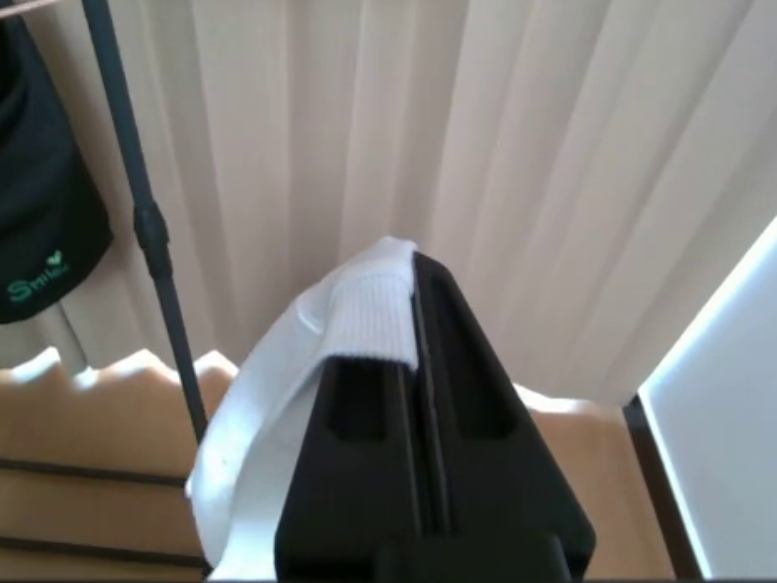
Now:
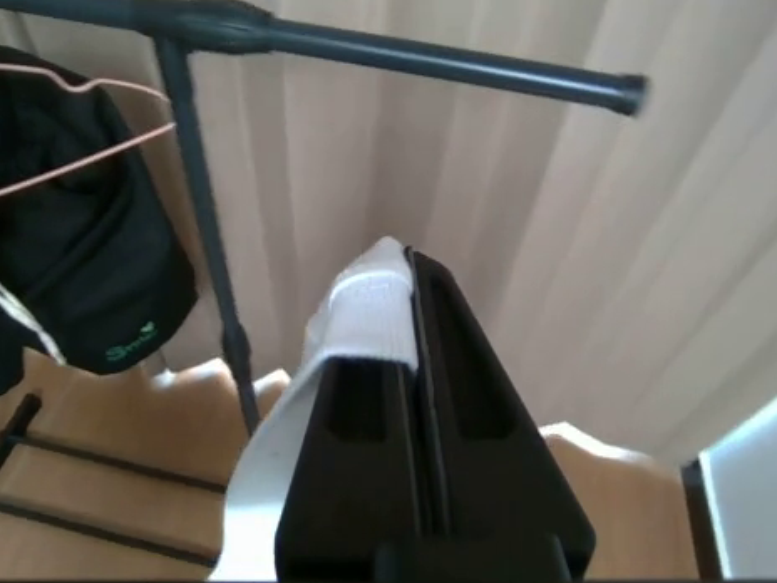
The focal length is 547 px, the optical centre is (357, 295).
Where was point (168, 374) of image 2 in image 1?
[90, 372]
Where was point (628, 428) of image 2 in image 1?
[571, 371]
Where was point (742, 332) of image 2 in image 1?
[661, 239]
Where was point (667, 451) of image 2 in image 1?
[607, 393]
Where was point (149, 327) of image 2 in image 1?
[57, 258]
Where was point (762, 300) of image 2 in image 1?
[674, 199]
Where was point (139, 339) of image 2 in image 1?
[46, 274]
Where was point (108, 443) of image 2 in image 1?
[22, 448]
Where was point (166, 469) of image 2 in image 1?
[91, 469]
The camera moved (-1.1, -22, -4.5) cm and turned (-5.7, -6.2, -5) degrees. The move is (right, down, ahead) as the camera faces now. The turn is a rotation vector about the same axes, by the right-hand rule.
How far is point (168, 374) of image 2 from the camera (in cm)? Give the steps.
Same point in image 1: (90, 372)
Lens distortion: small
Without the rotation = (90, 372) rotated by (5.7, 6.2, 5) degrees = (158, 295)
Shift in y = 295 - 374 = -79 px
Pixels from centre = 295 - 295 = 0 px
Depth = (focal length * move down - pixels from centre * move ahead) / shift = (547 * (-22) - 0 * (-4.5)) / (-79) = (-12034 - 0) / (-79) = -12034 / (-79) = 152.3 cm
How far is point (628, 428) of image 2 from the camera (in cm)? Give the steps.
Same point in image 1: (571, 371)
Lens distortion: small
Without the rotation = (571, 371) rotated by (5.7, 6.2, 5) degrees = (634, 340)
Shift in y = 340 - 428 = -88 px
Pixels from centre = 340 - 295 = 45 px
Depth = (focal length * move down - pixels from centre * move ahead) / shift = (547 * (-22) - 45 * (-4.5)) / (-88) = (-12034 - (-202.5)) / (-88) = -11831.5 / (-88) = 134.4 cm
